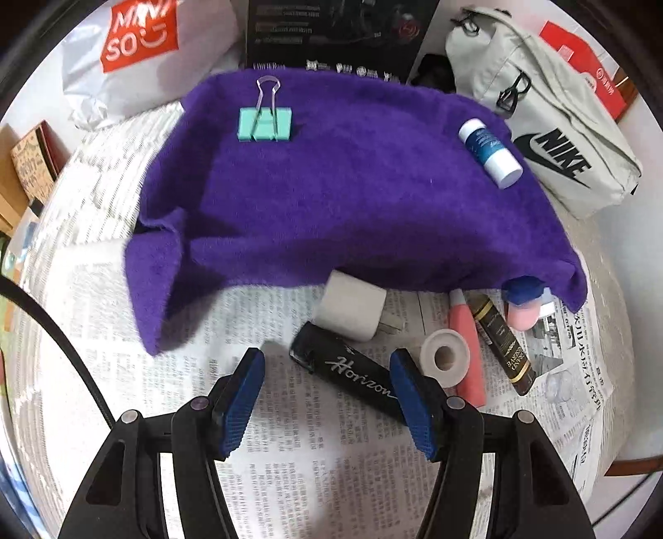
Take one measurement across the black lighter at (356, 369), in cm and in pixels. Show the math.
Physical span ~ 2.0 cm
Opposite edges: (344, 391), (364, 355)
Span in pixels = sqrt((364 - 344)**2 + (391 - 355)**2) = 41 px
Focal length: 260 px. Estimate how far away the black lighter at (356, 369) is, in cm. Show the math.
Distance = focal length * physical span / span in pixels = 260 * 2.0 / 41 = 12.7 cm
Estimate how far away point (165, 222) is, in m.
0.097
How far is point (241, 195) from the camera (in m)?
0.152
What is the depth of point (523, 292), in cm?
13.5
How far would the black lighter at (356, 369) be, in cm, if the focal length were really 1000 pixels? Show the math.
Distance = focal length * physical span / span in pixels = 1000 * 2.0 / 41 = 48.8 cm
